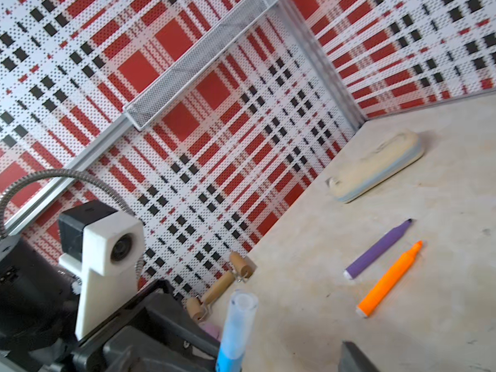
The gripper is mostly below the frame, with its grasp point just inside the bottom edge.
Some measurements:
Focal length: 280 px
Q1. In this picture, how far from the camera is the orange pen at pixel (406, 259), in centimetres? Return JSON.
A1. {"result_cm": 36.1}

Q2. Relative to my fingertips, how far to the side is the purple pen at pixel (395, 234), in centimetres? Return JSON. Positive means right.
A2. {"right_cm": 22.0}

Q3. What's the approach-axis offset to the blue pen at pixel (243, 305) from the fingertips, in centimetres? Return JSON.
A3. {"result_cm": 4.9}

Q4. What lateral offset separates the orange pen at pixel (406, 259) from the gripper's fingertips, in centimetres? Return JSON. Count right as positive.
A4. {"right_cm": 21.0}

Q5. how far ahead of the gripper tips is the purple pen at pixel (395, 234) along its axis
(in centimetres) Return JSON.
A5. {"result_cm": 28.5}

